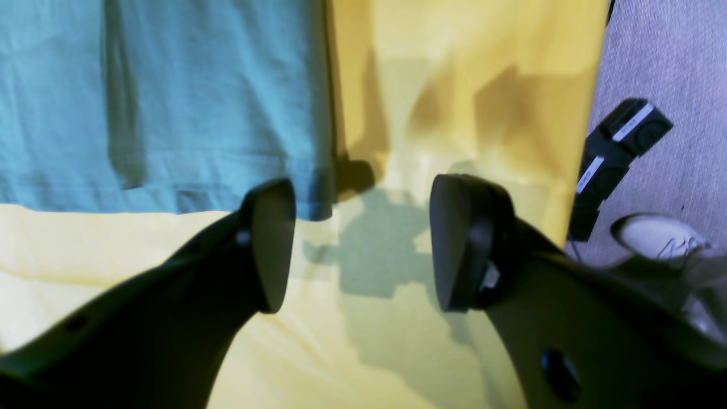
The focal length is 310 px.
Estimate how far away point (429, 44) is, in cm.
12.2
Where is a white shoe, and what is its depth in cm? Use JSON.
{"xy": [659, 238], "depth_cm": 77.7}
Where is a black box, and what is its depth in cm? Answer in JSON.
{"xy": [619, 153], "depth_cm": 75.6}
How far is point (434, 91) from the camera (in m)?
0.129
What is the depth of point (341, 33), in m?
0.128
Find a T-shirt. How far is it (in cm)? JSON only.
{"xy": [159, 102], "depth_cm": 15.5}
